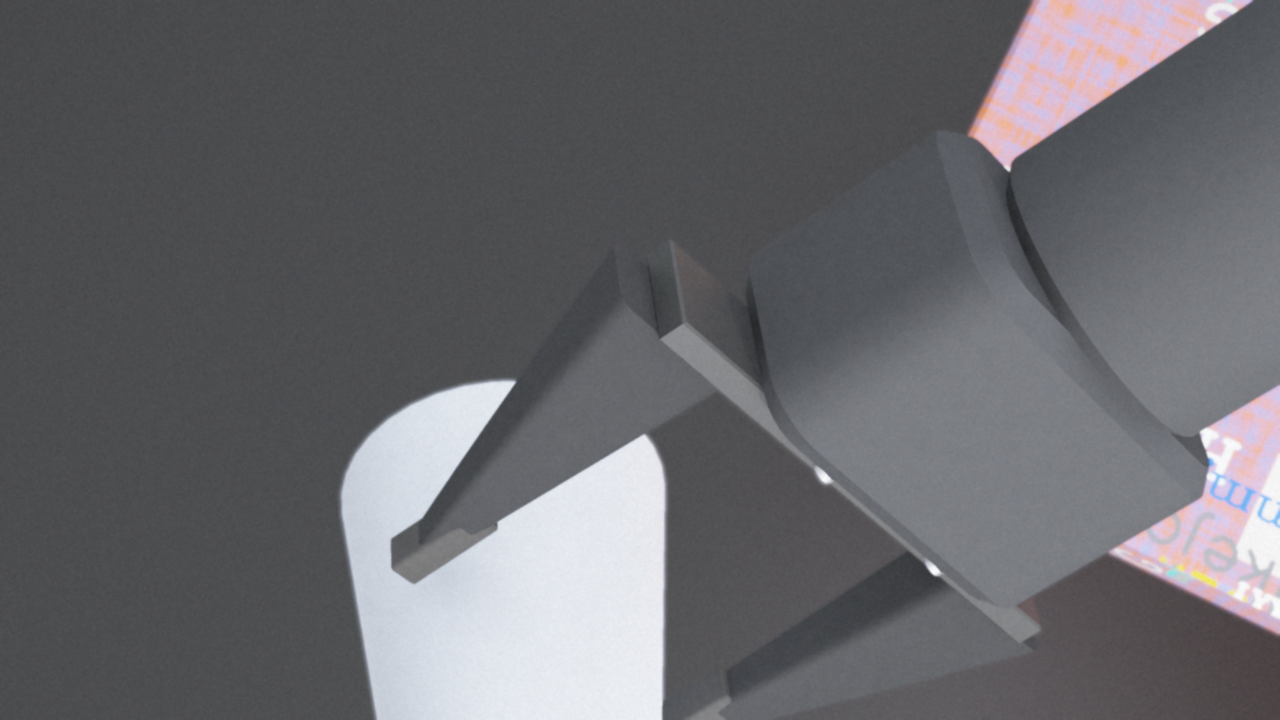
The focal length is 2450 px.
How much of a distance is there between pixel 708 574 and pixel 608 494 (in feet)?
4.097

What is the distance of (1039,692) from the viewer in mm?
1706

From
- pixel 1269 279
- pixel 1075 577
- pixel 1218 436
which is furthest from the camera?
pixel 1075 577

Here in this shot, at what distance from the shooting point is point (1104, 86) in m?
0.820

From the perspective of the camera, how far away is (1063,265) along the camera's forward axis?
0.405 metres

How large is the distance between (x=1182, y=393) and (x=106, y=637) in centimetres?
140.9

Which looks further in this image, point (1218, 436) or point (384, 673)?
point (1218, 436)

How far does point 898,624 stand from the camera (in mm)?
475

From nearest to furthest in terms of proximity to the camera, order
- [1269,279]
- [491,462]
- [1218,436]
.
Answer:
[1269,279] → [491,462] → [1218,436]

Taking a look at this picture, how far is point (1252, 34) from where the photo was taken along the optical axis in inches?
15.74

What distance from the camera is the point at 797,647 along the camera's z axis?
0.487 metres

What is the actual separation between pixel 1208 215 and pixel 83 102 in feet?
4.932

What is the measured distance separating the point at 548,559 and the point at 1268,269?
5.84 inches

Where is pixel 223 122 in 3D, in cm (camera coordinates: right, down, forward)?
(-30.6, -17.4, 179.7)

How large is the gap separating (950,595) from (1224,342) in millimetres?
91

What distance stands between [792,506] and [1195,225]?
1344 millimetres

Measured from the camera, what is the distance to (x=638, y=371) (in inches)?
16.62

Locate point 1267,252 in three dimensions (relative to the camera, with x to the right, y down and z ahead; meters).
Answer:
(0.101, -0.017, 0.393)

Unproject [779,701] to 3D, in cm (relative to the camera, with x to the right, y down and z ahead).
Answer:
(2.8, 6.9, 49.2)

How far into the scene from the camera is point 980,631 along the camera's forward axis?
0.478m

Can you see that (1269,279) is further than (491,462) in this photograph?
No

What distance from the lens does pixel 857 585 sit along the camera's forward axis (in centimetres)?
48.6
